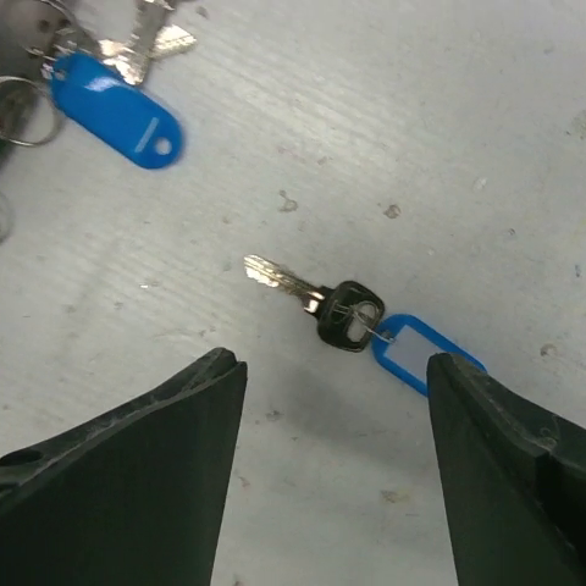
(1) If this shot were printed on clear film and looked at from the front, would the key located at (346, 308) appear on the left or right of the blue tag located at (101, 103)?
Solution: Right
(2) One statement says the blue tag located at (101, 103) is right of the image centre; another says it is left. Which should be rejected, the first or the second?
Solution: The first
